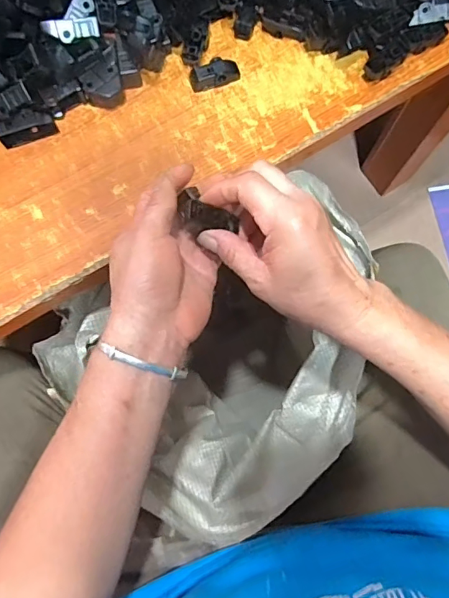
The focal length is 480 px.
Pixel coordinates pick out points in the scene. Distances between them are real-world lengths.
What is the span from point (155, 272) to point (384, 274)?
0.968 ft

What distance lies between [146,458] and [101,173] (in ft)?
0.81

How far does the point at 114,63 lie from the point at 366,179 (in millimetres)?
748

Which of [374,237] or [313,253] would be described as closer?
[313,253]

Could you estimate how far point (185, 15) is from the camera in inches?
17.38

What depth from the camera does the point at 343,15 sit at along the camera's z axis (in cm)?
42.6

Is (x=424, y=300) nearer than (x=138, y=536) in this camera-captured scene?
No

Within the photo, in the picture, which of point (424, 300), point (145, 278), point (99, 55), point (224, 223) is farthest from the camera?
point (424, 300)

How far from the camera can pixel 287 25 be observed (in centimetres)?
43.7

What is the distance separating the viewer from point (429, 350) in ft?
1.06

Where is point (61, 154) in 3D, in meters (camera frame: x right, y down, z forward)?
(-0.146, -0.131, 0.426)

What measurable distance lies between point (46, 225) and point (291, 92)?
25.5 cm

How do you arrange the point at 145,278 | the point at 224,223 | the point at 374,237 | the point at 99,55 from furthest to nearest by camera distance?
the point at 374,237 → the point at 99,55 → the point at 224,223 → the point at 145,278

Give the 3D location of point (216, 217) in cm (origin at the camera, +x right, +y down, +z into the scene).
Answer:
(-0.6, -6.0, 34.8)

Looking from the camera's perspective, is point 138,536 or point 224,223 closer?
point 224,223

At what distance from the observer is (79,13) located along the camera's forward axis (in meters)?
0.42

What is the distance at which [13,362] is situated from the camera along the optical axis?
51.2 cm

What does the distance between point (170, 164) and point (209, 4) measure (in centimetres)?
16.2

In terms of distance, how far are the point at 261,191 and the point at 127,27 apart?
22.6 centimetres

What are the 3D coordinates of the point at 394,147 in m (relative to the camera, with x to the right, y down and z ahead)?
(0.323, -0.290, 0.893)

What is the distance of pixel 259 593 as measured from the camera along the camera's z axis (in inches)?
12.48

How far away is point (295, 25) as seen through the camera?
442mm

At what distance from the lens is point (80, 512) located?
0.948 feet
